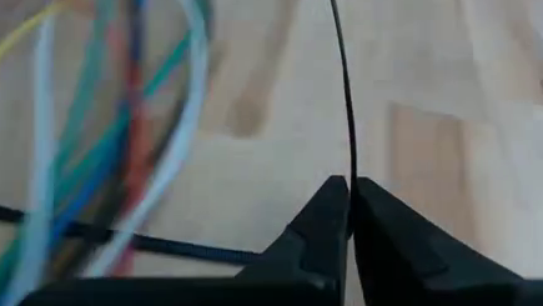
Along the camera's viewing axis, point [333, 160] is five inches out.
Seen from the camera, point [287, 35] lies at a depth of seven inches.
The vector from point [386, 76] to point [231, 261] has a length of four inches.
Comparing point [231, 261] and point [187, 23], the more distant object is point [187, 23].
